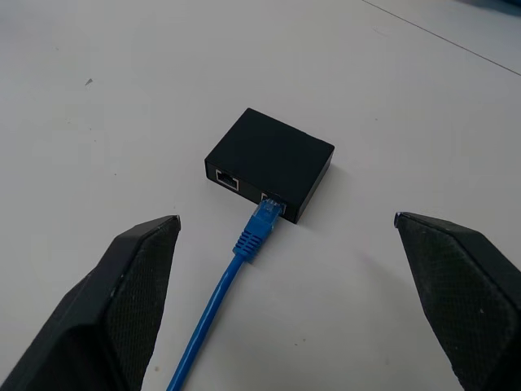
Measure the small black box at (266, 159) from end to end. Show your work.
True span: about 5.5 cm
Opposite edges: (223, 137), (317, 186)
Apparent span = sqrt((317 - 223)^2 + (186 - 137)^2) = 106 px
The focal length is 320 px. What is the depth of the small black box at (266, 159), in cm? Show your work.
Depth = focal length * true span / apparent span = 320 * 5.5 / 106 = 16.6 cm
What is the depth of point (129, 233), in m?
0.080
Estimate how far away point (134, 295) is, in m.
0.067
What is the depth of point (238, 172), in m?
0.157
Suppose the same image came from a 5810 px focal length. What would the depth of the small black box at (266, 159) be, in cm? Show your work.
Depth = focal length * true span / apparent span = 5810 * 5.5 / 106 = 301.5 cm
